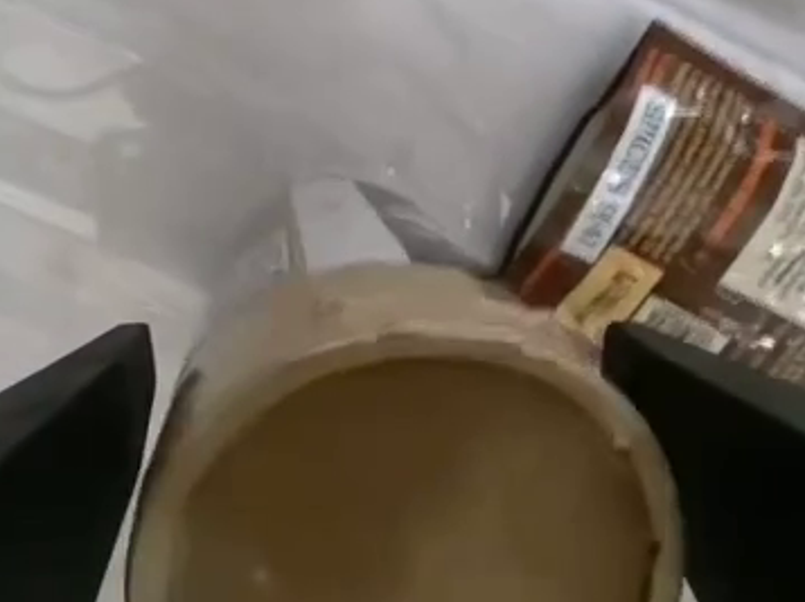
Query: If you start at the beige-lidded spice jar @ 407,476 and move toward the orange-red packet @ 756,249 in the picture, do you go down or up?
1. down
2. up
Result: 2
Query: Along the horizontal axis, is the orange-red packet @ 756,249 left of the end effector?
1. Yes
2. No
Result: 2
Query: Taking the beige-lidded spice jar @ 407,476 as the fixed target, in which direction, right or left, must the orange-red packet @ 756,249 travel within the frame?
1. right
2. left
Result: 2
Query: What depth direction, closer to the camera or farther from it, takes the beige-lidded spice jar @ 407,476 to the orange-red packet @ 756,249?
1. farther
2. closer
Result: 1
